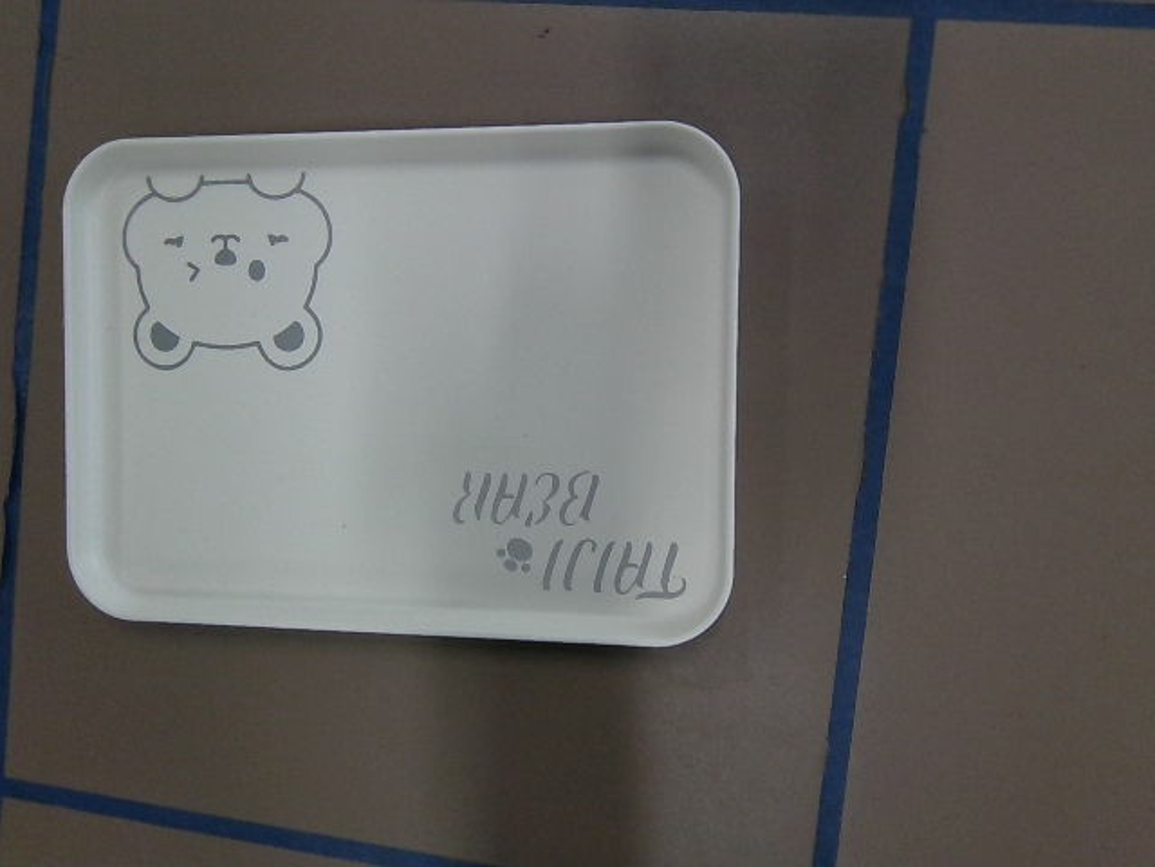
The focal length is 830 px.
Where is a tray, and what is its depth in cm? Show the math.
Position in the image: (403, 380)
Edge pixels: (67, 382), (733, 382)
Apparent span = 733 - 67 = 666 px
Physical span ~ 30.9 cm
Depth = focal length * physical span / apparent span = 830 * 30.9 / 666 = 38.5 cm
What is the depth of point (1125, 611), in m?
0.34
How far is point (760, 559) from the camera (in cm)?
36.1
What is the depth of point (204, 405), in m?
0.39
